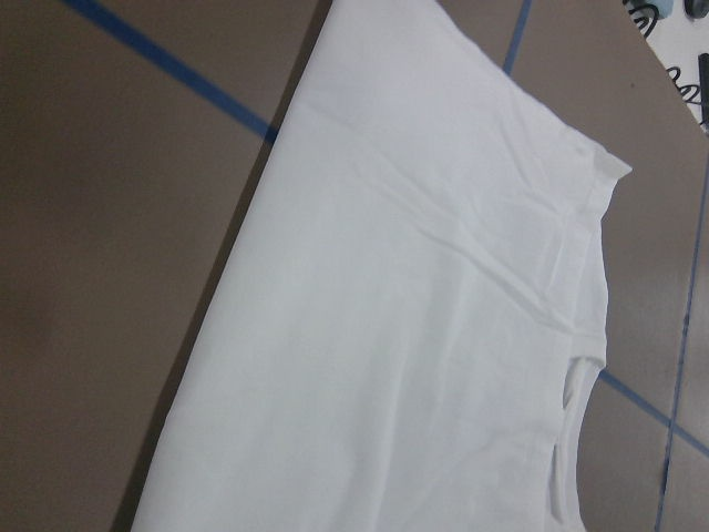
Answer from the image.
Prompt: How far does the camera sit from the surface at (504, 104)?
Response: Approx. 16.1 in

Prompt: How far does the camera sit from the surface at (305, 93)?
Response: Approx. 11.5 in

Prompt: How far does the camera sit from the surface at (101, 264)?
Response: Approx. 8.7 in

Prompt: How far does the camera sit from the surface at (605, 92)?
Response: Approx. 20.4 in

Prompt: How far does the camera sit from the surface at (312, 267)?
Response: Approx. 11.2 in

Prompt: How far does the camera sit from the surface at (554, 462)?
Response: Approx. 16.2 in

